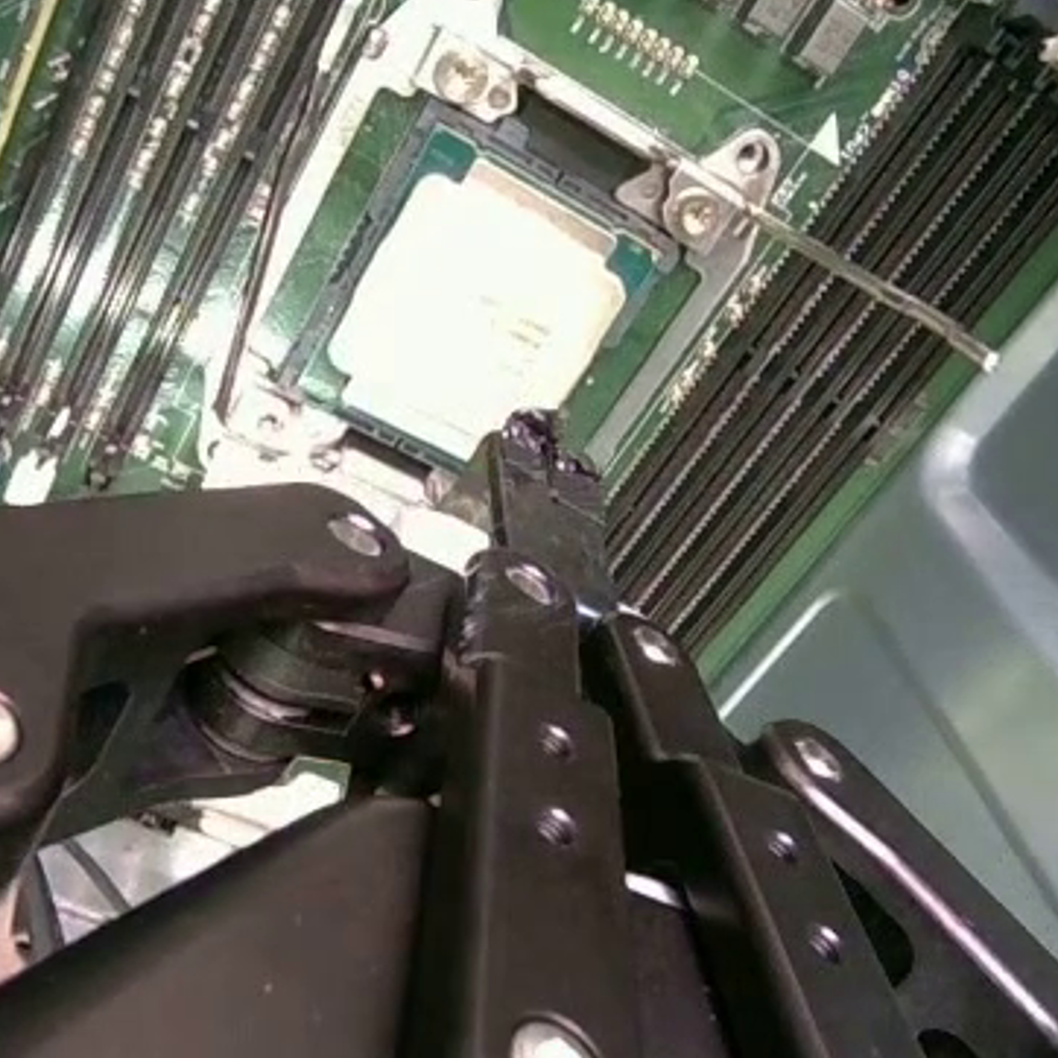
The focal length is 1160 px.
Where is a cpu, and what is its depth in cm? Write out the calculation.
Pixel: (486, 314)
Endpoints: (407, 434), (548, 198)
Size in the image = √((548 - 407)² + (434 - 198)²) = 275 px
True size ≈ 4.9 cm
Depth = focal length × true size / size in the image = 1160 × 4.9 / 275 = 20.7 cm
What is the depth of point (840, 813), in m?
0.113
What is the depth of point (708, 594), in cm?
24.2
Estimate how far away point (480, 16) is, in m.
0.182
